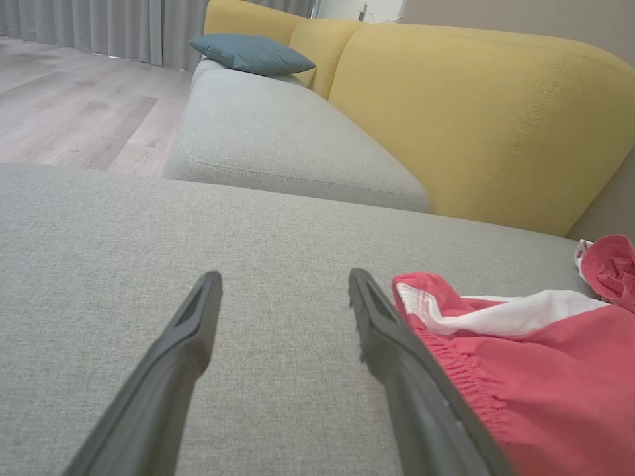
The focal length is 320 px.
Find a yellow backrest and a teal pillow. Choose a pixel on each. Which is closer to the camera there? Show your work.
Yellow backrest: pixel (505, 113), depth ≈ 59.5 cm
Teal pillow: pixel (254, 55), depth ≈ 147.5 cm
Comparison: 59.5 < 147.5
Closer to the camera: yellow backrest
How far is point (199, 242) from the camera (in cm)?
29.0
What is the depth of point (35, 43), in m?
2.805
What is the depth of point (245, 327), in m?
0.222
